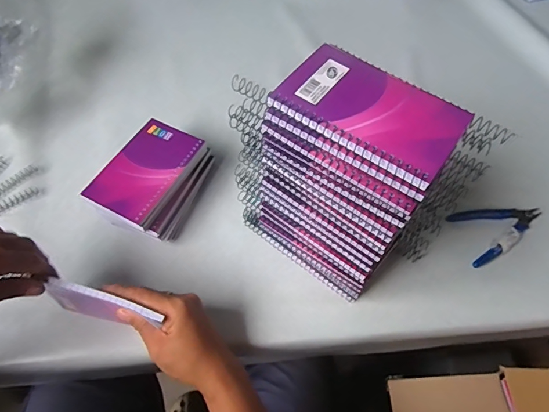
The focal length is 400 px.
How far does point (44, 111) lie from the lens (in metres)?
0.57

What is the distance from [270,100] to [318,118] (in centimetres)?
4.0

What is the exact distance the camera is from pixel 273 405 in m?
0.52

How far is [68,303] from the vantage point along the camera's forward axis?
410 mm

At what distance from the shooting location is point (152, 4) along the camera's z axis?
69.6cm

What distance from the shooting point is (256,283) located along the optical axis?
44.7cm

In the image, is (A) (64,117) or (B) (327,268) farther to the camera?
(A) (64,117)

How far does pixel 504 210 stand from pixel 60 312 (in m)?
0.54

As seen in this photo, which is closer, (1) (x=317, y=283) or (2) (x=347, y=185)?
(2) (x=347, y=185)

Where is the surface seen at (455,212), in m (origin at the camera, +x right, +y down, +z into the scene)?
(0.225, 0.008, 0.493)

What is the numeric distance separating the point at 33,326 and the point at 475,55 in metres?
0.74

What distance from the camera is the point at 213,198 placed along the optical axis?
512 mm

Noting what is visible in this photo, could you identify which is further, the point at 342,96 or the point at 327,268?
the point at 327,268

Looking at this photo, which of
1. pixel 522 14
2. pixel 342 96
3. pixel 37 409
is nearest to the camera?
pixel 342 96

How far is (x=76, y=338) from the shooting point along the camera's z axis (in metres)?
0.42

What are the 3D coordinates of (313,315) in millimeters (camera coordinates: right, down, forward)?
(42, 119, 430)

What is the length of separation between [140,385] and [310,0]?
696mm

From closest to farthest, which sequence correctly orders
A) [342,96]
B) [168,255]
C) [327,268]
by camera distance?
[342,96]
[327,268]
[168,255]

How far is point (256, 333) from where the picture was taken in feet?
1.38

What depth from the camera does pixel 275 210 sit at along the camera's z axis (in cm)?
40.7

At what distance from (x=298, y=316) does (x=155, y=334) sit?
5.93 inches

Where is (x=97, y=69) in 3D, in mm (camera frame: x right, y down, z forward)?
(-273, -210, 610)

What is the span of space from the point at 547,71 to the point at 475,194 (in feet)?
0.99
